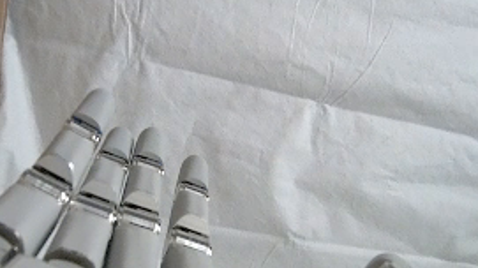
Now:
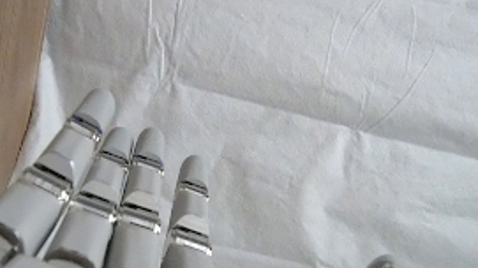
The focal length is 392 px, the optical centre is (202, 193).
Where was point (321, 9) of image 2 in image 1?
out of view
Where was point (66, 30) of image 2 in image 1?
[29, 9]
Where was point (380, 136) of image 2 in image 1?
[344, 109]
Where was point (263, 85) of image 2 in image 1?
[231, 61]
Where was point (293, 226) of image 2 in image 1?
[265, 200]
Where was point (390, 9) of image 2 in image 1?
out of view
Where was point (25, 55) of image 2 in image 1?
out of view
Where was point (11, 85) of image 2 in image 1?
out of view
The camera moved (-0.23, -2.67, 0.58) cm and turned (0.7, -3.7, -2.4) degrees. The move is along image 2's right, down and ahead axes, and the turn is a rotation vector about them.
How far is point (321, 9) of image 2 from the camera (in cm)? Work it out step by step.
Same point in image 1: out of view, so can't triangulate
Depth by eye ~ 60.6 cm
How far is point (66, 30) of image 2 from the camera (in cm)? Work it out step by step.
Same point in image 1: (29, 9)
Lens distortion: small, but non-square pixels can throw off triangulation
Depth by eye ~ 59.5 cm
